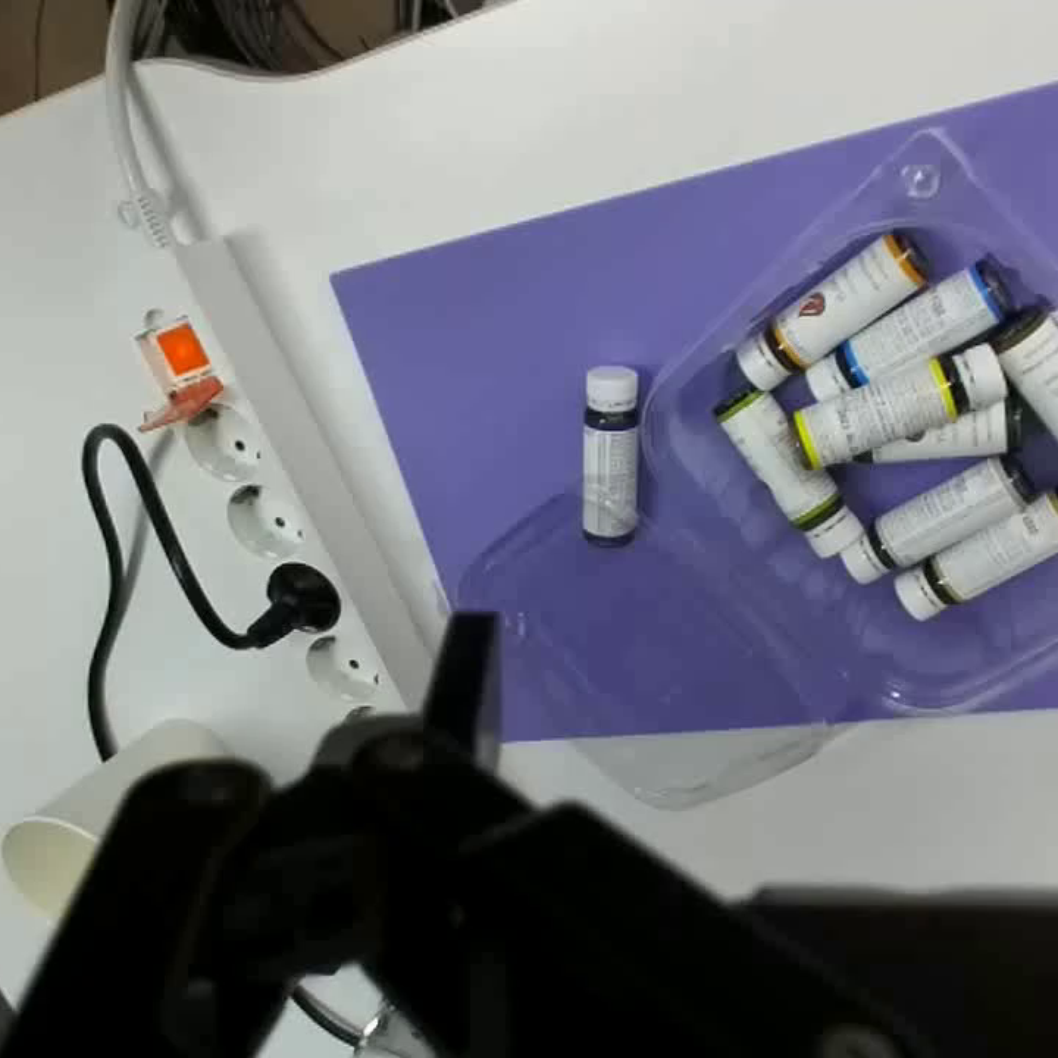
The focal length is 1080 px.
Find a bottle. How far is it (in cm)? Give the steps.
Pixel: (610, 420)
Edges: (608, 545), (613, 366)
Size in the image = sqrt((613 - 608)^2 + (545 - 366)^2) = 179 px
Physical size: about 8.2 cm
Depth = focal length * physical size / size in the image = 1080 * 8.2 / 179 = 49.5 cm
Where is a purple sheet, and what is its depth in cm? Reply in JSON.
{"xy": [570, 291], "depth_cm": 45.9}
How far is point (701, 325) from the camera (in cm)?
45.0
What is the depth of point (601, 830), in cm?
9.6
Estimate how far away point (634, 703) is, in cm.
55.5
